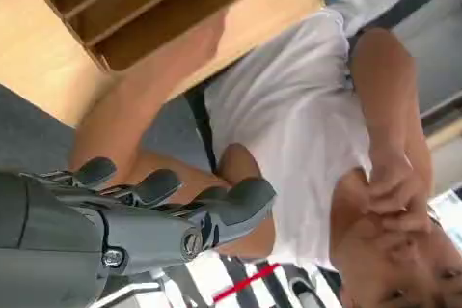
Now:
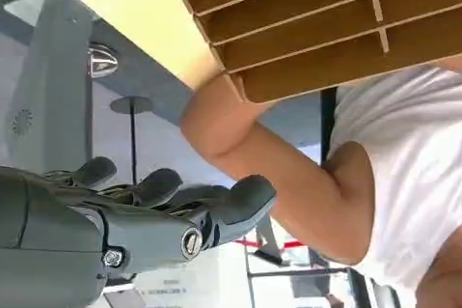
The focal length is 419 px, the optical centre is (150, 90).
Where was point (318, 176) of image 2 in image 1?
[211, 179]
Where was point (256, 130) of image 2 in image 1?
[143, 155]
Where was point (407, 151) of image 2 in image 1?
[276, 133]
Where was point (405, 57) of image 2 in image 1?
out of view
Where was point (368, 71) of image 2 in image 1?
[206, 10]
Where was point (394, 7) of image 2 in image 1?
out of view
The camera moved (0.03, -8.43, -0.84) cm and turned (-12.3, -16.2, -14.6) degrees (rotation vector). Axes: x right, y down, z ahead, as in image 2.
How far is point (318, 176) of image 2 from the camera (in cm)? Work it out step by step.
Match in image 1: (211, 179)
Lens distortion: small
Corrected for the turn = (211, 179) rotated by (12.3, 16.2, 14.6) degrees = (321, 120)
Disparity in y = 120 - 176 = -56 px
Pixels from centre = 120 - 90 = 30 px
Depth = (focal length * move down - pixels from centre * move ahead) / disparity = (419 * (-8.43) - 30 * (-0.84)) / (-56) = (-3532.17 - (-25.2)) / (-56) = -3506.97 / (-56) = 62.6 cm
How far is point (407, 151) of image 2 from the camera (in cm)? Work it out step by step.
Match in image 1: (276, 133)
Lens distortion: small
Corrected for the turn = (276, 133) rotated by (12.3, 16.2, 14.6) degrees = (413, 94)
Disparity in y = 94 - 151 = -57 px
Pixels from centre = 94 - 90 = 4 px
Depth = (focal length * move down - pixels from centre * move ahead) / disparity = (419 * (-8.43) - 4 * (-0.84)) / (-57) = (-3532.17 - (-3.36)) / (-57) = -3528.81 / (-57) = 61.9 cm
